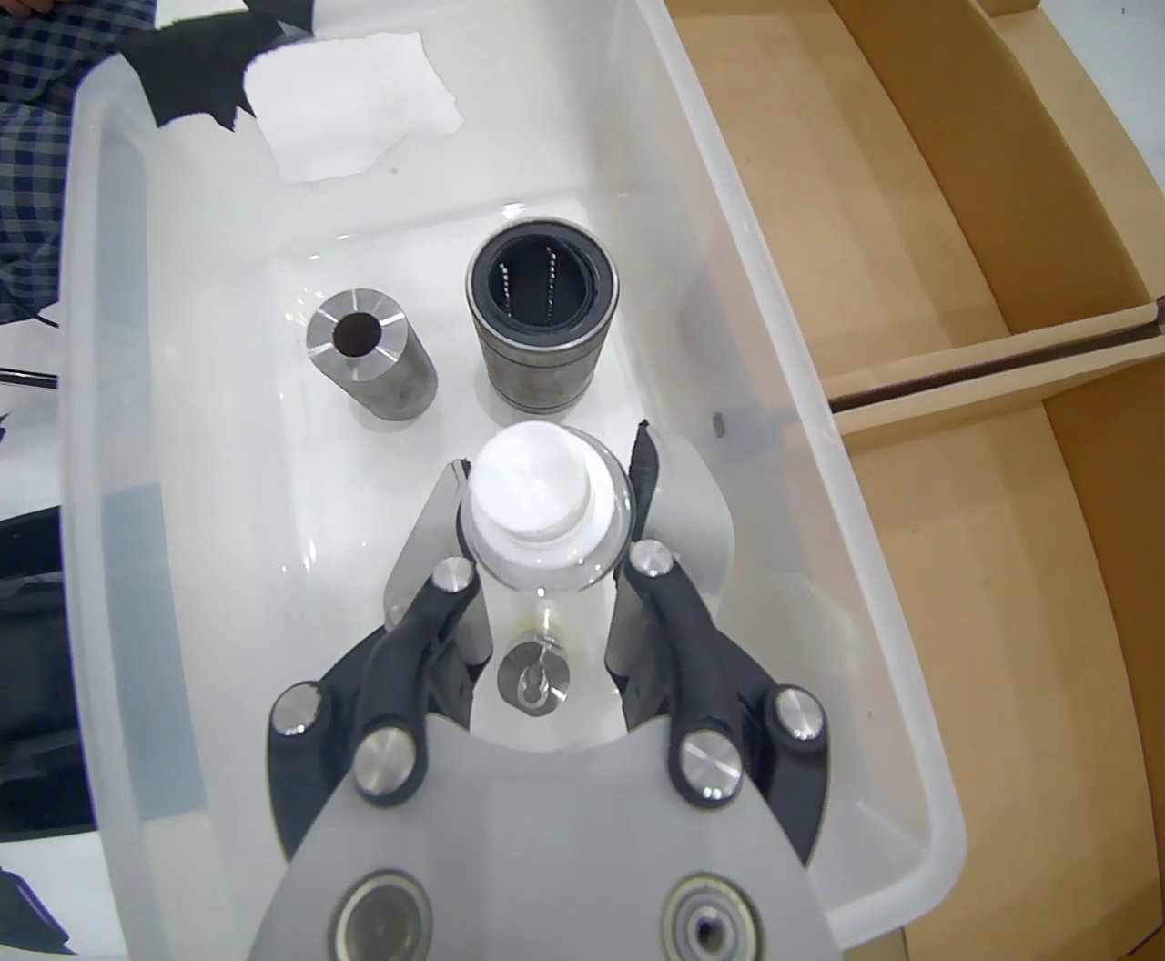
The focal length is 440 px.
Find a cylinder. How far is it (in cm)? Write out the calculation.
Position in the image: (361, 338)
Edges: (321, 306), (433, 398)
Size in the image = sqrt((433 - 321)^2 + (398 - 306)^2) = 145 px
Actual size ≈ 5.7 cm
Distance from the camera = focal length * actual size / size in the image = 440 * 5.7 / 145 = 17.3 cm
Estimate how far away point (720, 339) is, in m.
0.143
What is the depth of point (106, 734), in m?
0.090
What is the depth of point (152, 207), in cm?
15.4
